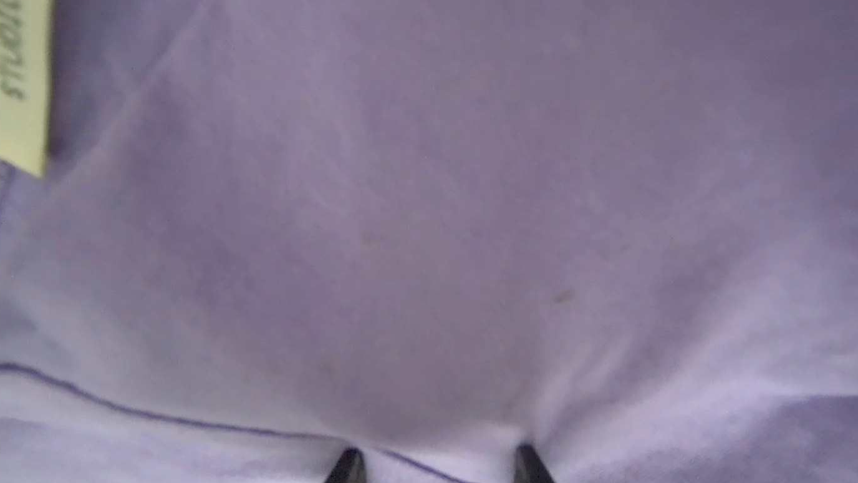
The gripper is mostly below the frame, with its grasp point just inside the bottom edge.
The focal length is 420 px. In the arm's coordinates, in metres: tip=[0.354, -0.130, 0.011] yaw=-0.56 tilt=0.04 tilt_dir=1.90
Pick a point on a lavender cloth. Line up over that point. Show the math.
Lavender cloth: pixel (562, 155)
Where the gripper would land: (434, 467)
Offset right in the image ≈ 0.020 m
Offset up in the image ≈ 0.068 m
Image right, in the arm's axes = (cos(yaw), sin(yaw)) = (cos(-0.56), sin(-0.56)) = (0.847, -0.531)
Image up, in the arm's axes = (-sin(yaw), cos(yaw)) = (0.531, 0.847)
Move = offset right * image right + offset up * image up = 0.020 * (0.847, -0.531) + 0.068 * (0.531, 0.847) = (0.053, 0.047) m
New position = tip + move = (0.354, -0.130) + (0.053, 0.047) = (0.407, -0.083) m
Length of the move = sqrt(0.053^2 + 0.047^2) = 0.071 m
Lined up before moving (within 0.02 m)? 0.071 >= 0.02, so no
